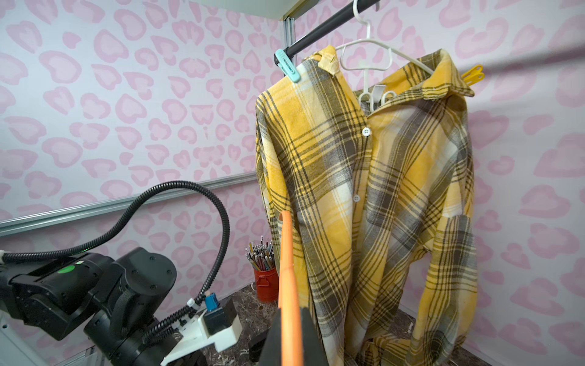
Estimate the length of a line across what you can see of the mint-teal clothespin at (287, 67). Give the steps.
Physical size ≈ 5.8 cm
Opposite edges: (276, 51), (297, 82)
Size in pixels = √((297 - 276)² + (82 - 51)²) = 37 px
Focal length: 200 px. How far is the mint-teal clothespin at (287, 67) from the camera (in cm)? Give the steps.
Distance from the camera = focal length · physical size / size in pixels = 200 · 5.8 / 37 = 31.4 cm
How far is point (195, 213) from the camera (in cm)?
73.3
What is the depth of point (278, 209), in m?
0.318
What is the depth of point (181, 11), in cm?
63.6
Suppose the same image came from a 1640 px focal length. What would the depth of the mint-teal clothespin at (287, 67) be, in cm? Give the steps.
Distance from the camera = focal length · physical size / size in pixels = 1640 · 5.8 / 37 = 257.1 cm
